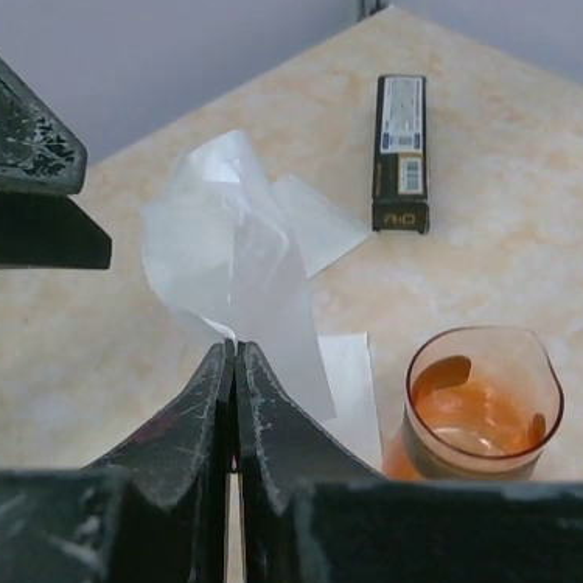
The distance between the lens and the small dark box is 544 mm.
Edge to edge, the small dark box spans 44 mm.
